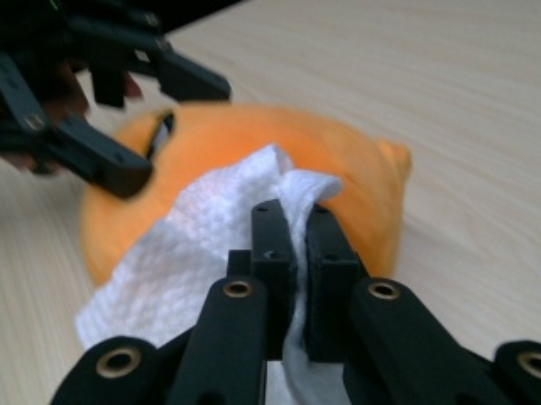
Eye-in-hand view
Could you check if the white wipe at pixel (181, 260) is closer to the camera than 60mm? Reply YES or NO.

NO

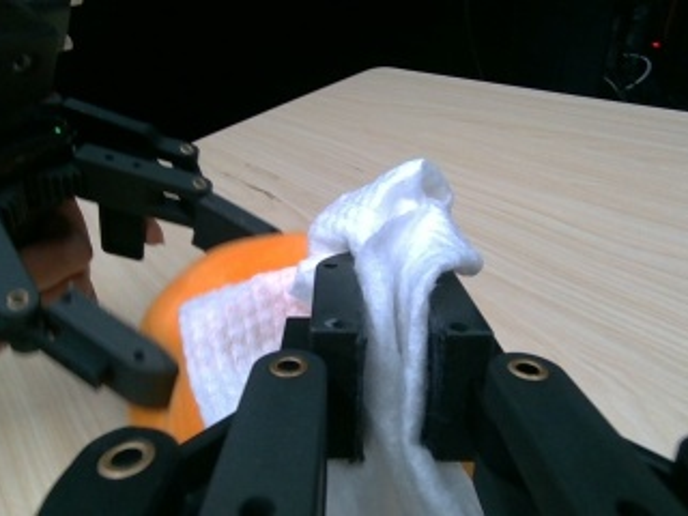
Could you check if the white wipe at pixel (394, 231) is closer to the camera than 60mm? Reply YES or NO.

NO

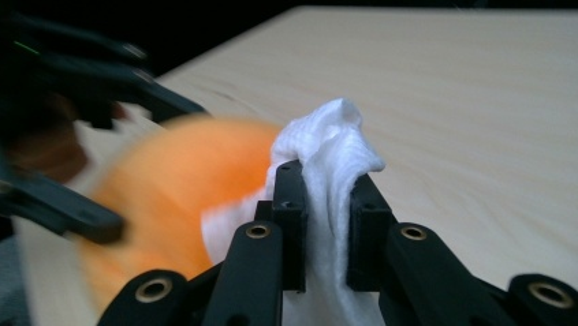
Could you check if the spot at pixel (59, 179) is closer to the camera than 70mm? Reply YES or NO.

NO

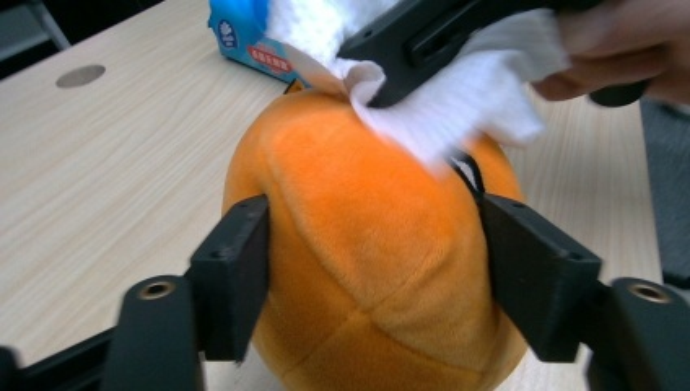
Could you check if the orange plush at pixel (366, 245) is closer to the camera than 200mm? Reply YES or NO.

YES

